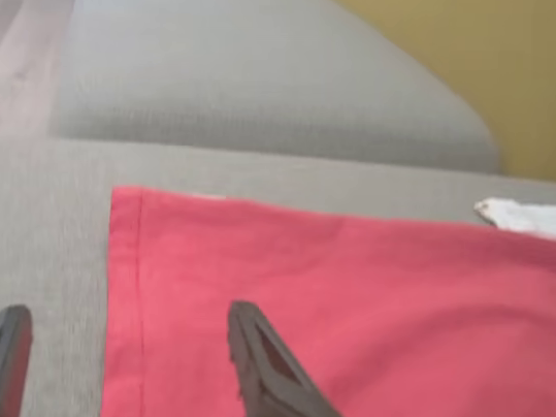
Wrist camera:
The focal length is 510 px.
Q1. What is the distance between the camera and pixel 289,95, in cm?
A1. Estimated at 64.2 centimetres.

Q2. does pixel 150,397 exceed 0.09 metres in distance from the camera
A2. Yes.

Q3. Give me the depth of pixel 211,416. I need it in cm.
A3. 19.6 centimetres, roughly.

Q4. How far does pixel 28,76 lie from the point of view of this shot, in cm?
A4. The depth is 137.5 centimetres.

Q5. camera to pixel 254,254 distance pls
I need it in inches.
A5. Roughly 11.1 inches from the viewpoint.

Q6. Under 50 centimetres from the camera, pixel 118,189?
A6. Yes.

